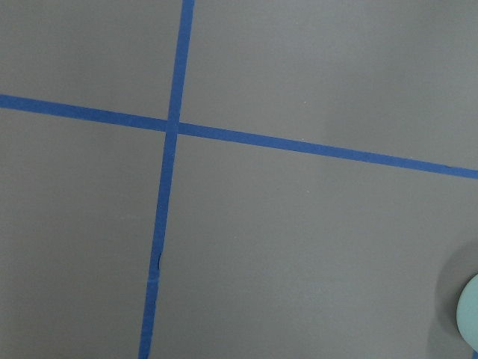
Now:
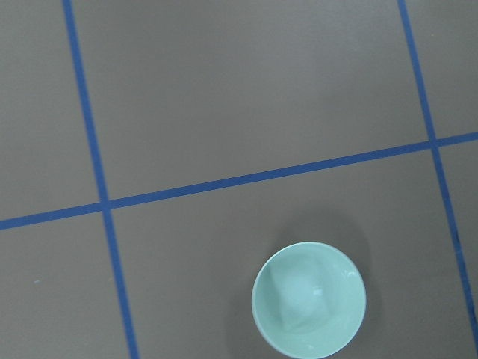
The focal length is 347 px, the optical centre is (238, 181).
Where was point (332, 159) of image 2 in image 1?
[0, 95]
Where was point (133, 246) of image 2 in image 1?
out of view
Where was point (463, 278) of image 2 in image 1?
[151, 316]
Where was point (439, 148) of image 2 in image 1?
[180, 136]
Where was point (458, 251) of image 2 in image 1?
[157, 280]
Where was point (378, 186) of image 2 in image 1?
[64, 158]
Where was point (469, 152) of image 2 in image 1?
[221, 156]
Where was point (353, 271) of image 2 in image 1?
out of view
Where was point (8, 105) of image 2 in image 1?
out of view
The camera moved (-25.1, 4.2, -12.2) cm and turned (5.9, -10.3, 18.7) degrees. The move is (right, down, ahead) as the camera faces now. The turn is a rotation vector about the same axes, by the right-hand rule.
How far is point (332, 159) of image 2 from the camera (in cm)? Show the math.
Match in image 1: (0, 95)
Lens distortion: small
Corrected for the turn = (0, 95) rotated by (-5.9, 10.3, -18.7) degrees = (76, 200)
Shift in x = 76 - 332 = -256 px
Pixels from centre = 76 - 238 = -162 px
Depth = (focal length * move right - pixels from centre * move ahead) / shift = (347 * (-25.1) - (-162) * (-12.2)) / (-256) = (-8709.7 - 1976.4) / (-256) = -10686.1 / (-256) = 41.7 cm
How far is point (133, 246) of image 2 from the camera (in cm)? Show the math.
Match in image 1: out of view, so can't triangulate
Estimated depth ≈ 38.8 cm
